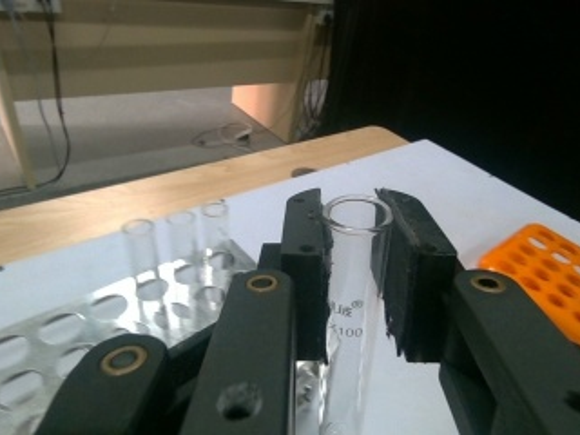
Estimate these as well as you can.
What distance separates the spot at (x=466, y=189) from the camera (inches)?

roughly 21.1 in

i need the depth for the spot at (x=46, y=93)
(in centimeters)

roughly 132.5 cm

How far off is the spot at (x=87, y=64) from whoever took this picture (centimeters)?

roughly 135.3 cm

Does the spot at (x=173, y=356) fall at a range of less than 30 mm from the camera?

no

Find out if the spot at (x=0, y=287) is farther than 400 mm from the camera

no

